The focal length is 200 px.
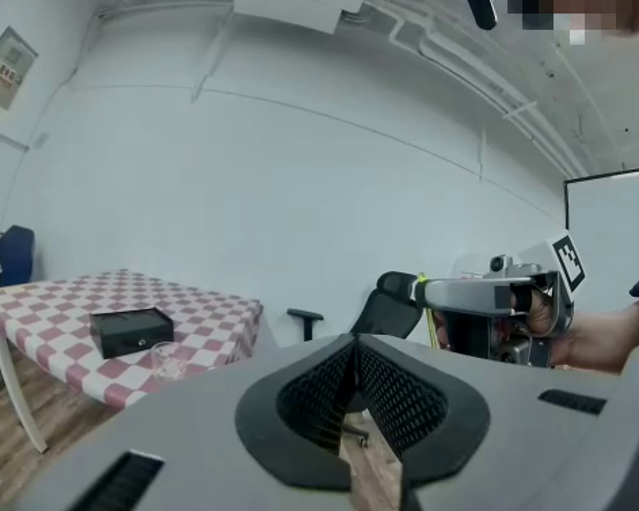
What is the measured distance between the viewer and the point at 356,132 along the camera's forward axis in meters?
1.36

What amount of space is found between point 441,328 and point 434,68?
8.582 feet

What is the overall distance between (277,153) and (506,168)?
7.998 feet

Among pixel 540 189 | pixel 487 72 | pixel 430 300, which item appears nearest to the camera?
pixel 430 300

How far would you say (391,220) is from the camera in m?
1.43

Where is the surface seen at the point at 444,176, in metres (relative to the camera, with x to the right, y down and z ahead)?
(1.074, -0.677, 1.481)

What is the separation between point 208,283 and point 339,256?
0.88 m

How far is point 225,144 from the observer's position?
1.25 meters

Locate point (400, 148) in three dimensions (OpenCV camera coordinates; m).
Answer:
(0.637, -0.861, 1.412)

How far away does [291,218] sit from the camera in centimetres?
133.7

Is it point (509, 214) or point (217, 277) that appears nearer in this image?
point (217, 277)

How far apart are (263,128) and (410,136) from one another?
46.10 inches

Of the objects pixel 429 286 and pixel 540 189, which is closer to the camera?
pixel 429 286

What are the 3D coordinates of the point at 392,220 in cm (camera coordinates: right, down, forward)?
(54.1, -25.9, 143.2)

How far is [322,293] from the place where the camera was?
1.40 m

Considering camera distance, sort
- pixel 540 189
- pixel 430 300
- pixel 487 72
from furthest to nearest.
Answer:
pixel 540 189
pixel 487 72
pixel 430 300

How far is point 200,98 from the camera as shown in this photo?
46.89 inches

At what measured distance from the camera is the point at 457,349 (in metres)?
0.17

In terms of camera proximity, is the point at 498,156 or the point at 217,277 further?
the point at 498,156

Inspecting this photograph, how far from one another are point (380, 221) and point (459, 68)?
4.862 ft

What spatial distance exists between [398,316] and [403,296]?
5.01 inches

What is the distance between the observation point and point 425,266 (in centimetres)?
149.4

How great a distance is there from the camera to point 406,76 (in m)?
1.38
